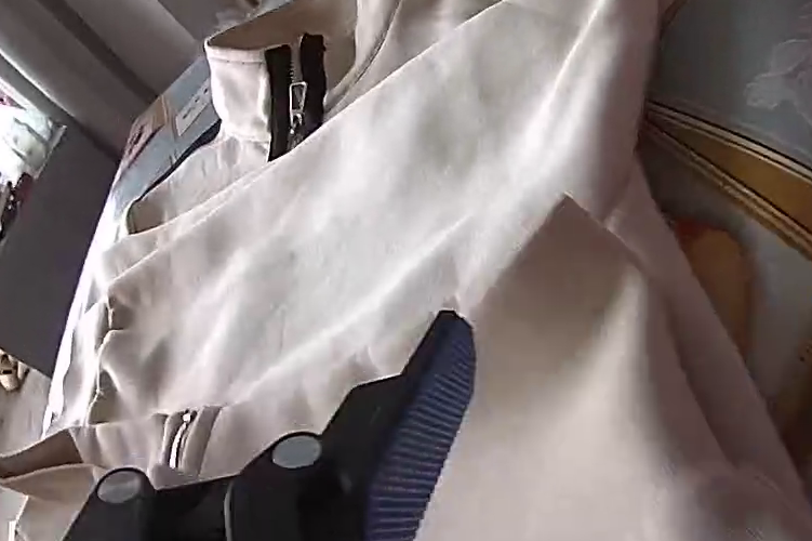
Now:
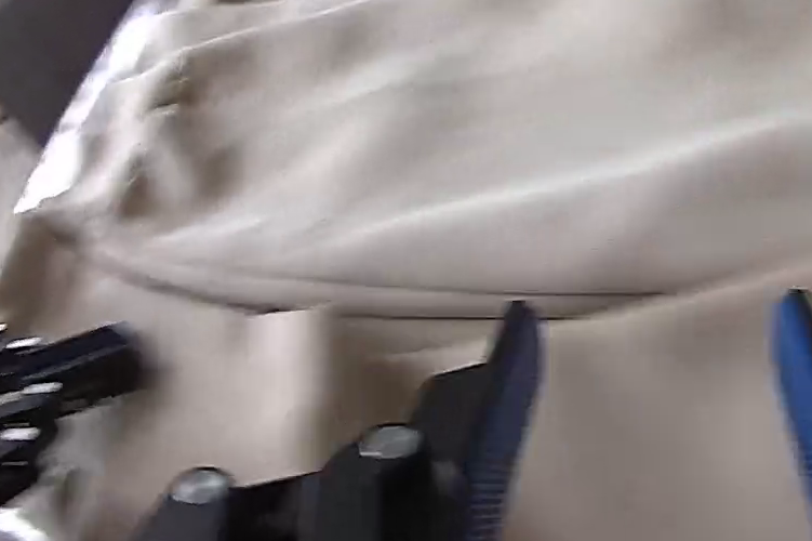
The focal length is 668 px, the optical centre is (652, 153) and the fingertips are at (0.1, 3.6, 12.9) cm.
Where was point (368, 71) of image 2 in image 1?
[231, 265]
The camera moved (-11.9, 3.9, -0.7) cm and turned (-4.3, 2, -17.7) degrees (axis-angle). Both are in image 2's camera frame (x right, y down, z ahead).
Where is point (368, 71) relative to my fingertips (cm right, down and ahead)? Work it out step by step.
Match in image 1: (231, 265)
Lens distortion: too large to triangulate
Depth ≈ 27.1 cm
Right of the camera ≈ -12.4 cm
Down from the camera ≈ -3.6 cm
From the fingertips = (right, down, depth) - fingertips = (-12.4, -3.6, 27.1) - (0.1, 3.6, 12.9) = (-12.5, -7.2, 14.2) cm
Between the fingers? no
